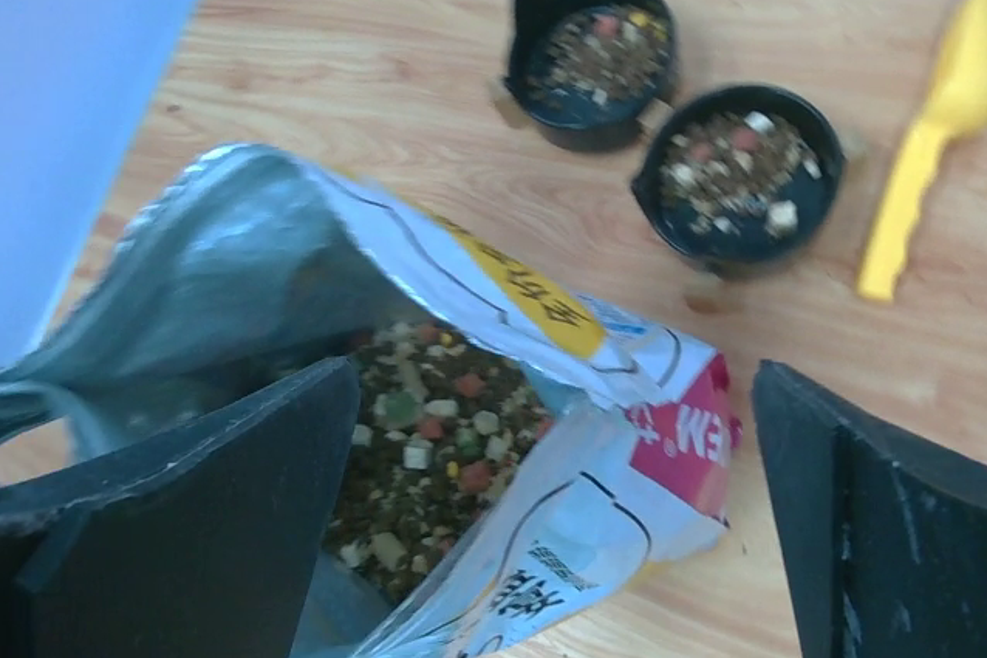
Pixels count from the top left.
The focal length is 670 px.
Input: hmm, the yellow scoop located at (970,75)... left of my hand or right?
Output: right
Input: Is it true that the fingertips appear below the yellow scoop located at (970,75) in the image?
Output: yes
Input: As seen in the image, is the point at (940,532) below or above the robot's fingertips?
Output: below
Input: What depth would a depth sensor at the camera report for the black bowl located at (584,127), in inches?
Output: 18.4
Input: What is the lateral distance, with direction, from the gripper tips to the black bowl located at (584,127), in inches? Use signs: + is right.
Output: 0.4
